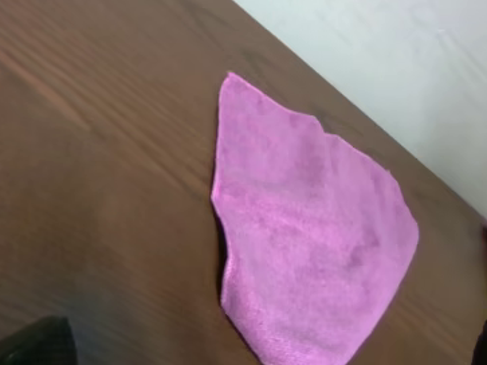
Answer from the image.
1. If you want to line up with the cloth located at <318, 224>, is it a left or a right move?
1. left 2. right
2. right
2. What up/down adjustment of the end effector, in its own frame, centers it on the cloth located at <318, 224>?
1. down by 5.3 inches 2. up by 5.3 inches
1. down by 5.3 inches
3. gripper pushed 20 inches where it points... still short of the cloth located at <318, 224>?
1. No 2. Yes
1. No
